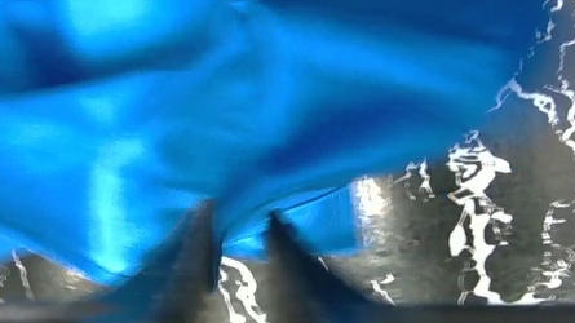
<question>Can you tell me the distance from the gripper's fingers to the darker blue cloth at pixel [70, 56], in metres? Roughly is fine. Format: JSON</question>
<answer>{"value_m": 0.12}</answer>
